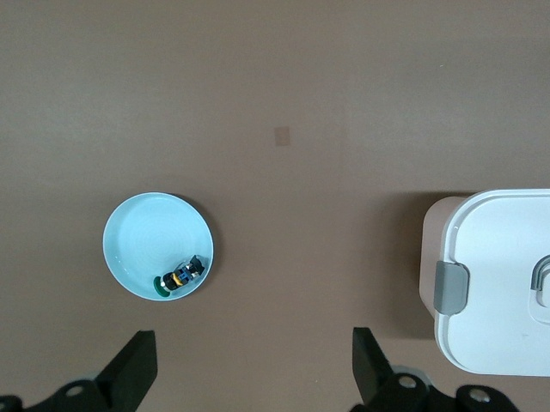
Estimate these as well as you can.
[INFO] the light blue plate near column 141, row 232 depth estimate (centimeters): 56.2
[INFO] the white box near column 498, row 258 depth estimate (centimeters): 38.9
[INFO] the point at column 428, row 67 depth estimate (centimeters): 50.5
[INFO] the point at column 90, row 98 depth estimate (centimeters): 53.5
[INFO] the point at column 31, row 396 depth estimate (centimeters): 62.5
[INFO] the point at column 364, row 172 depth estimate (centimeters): 53.4
